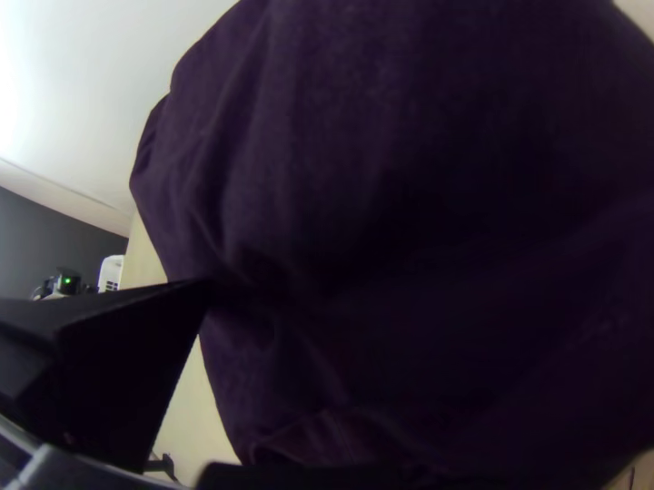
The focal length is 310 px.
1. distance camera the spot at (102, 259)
About 163 cm from the camera.
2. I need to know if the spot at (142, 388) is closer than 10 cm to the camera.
Yes.
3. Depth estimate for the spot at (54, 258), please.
That's 136 cm.
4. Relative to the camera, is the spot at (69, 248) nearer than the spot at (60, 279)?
No.
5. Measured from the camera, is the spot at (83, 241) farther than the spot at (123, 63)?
Yes.
